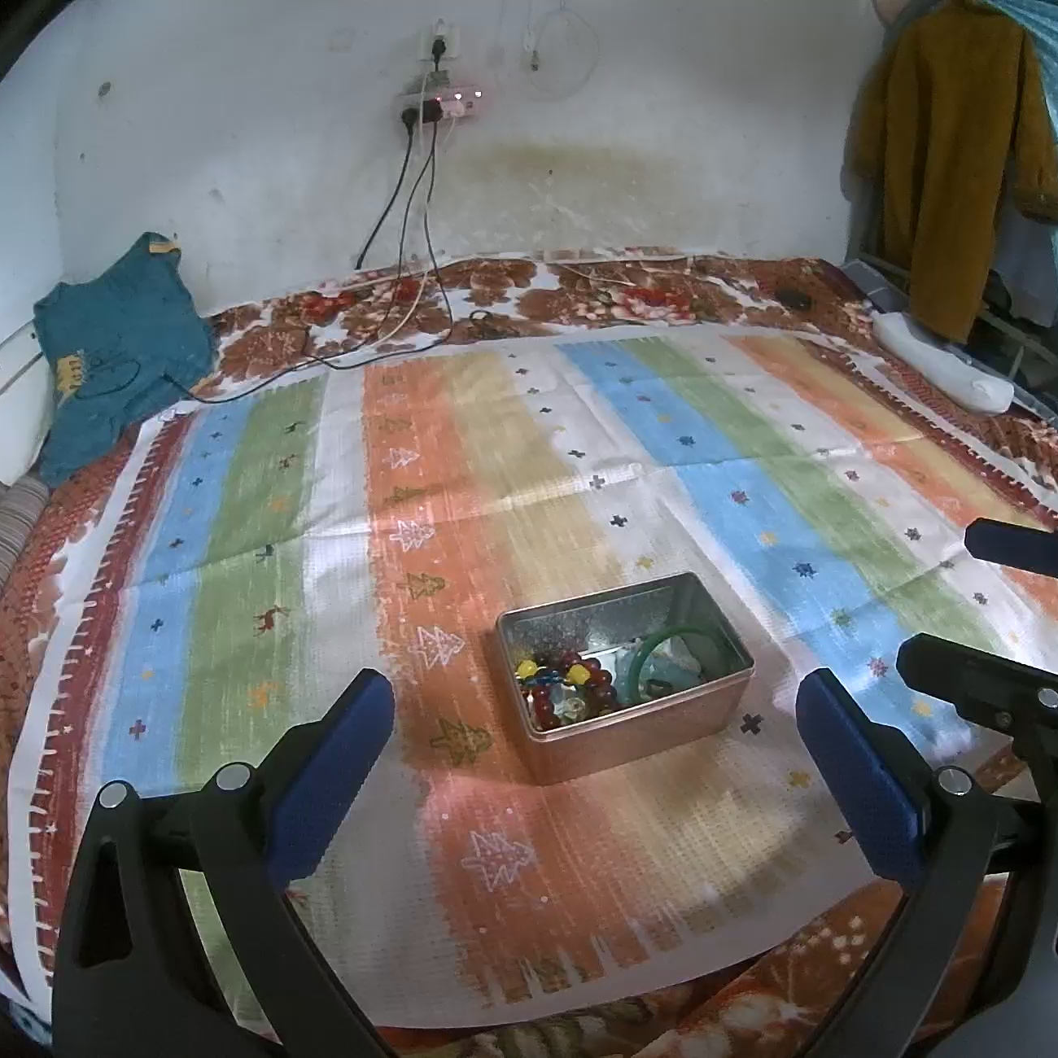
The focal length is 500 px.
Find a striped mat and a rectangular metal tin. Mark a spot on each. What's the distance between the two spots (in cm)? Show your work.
Striped mat: at (504, 456), depth ≈ 54.3 cm
Rectangular metal tin: at (627, 725), depth ≈ 26.2 cm
Difference in the image plane ≈ 22.5 cm
Depth difference = 54.3 - 26.2 = 28.1 cm
Total distance = sqrt(difference in the image plane^2 + depth difference^2) = sqrt(22.5^2 + 28.1^2) = 36.0 cm
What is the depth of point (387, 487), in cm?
49.1
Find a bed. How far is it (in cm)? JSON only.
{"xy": [277, 326], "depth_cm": 77.2}
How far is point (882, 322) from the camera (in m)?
0.995
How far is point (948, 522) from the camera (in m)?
0.521
